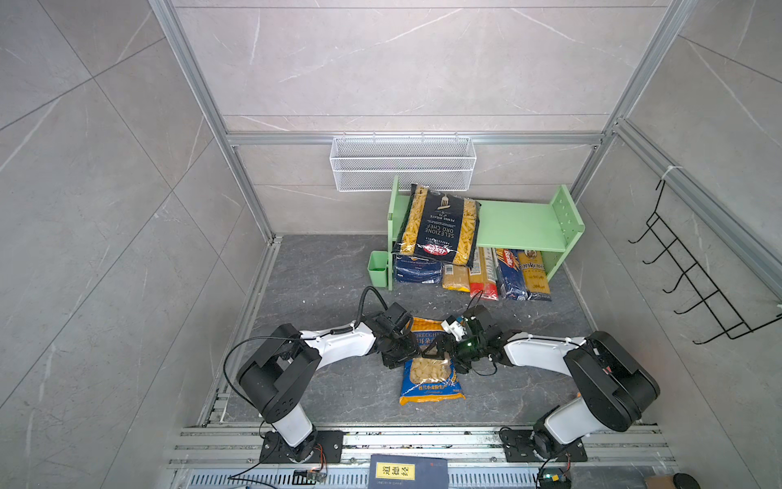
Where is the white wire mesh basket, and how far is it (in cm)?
(363, 170), 89.7 cm
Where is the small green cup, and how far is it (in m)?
(377, 263), 1.089 m
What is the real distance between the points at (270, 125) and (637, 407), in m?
1.09
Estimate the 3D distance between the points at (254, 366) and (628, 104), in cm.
114.5
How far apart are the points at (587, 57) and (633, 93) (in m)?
0.17
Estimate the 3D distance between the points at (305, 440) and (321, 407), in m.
0.17
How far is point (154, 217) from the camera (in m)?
0.69
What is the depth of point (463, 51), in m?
0.76
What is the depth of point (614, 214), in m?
0.95
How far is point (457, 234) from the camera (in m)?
0.79
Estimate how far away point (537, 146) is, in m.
0.98
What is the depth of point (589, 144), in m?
0.96
